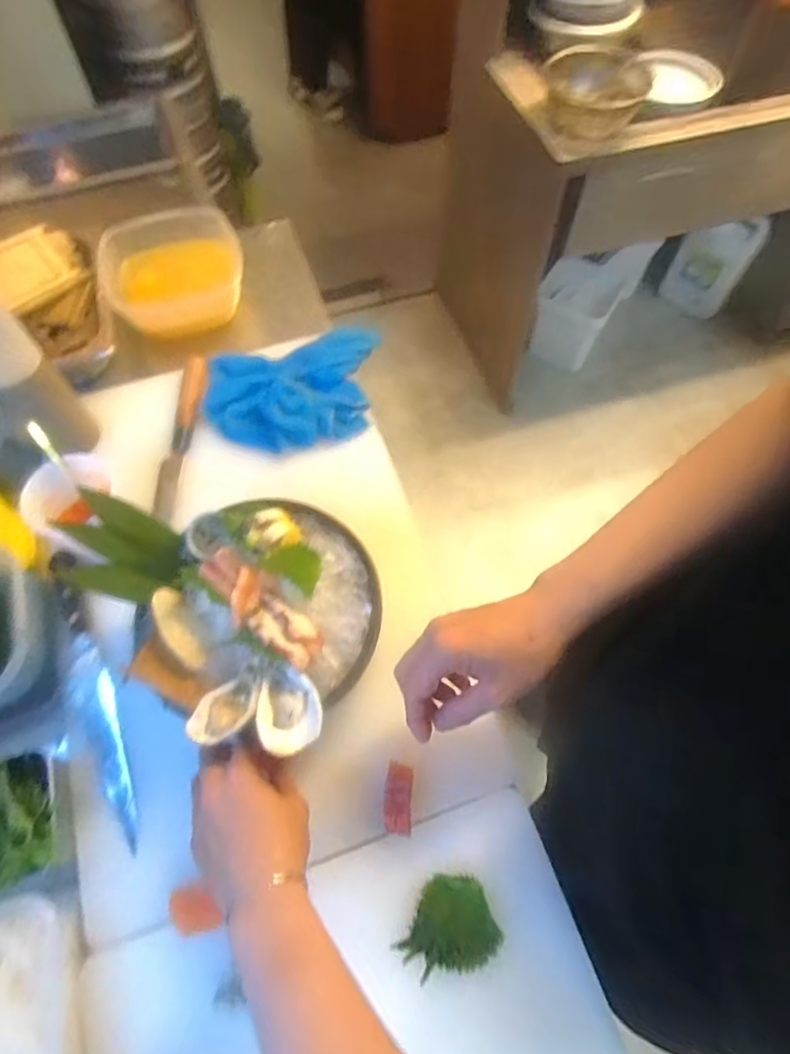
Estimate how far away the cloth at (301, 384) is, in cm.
72.7
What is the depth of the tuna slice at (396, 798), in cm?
51.4
